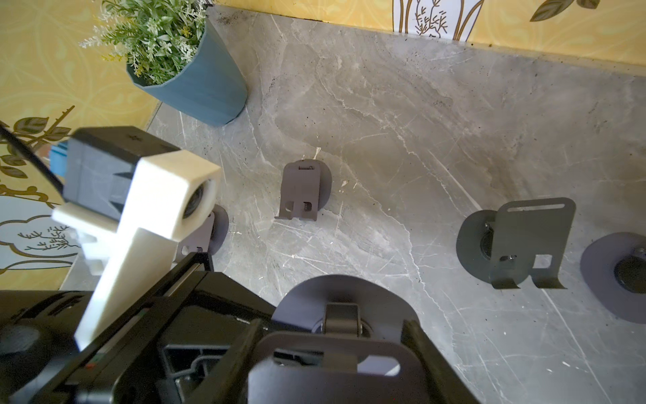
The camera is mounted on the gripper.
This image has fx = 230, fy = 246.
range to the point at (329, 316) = 0.11m.
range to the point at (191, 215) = 0.10m.
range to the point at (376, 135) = 0.34m.
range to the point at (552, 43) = 0.32m.
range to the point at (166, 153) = 0.10m.
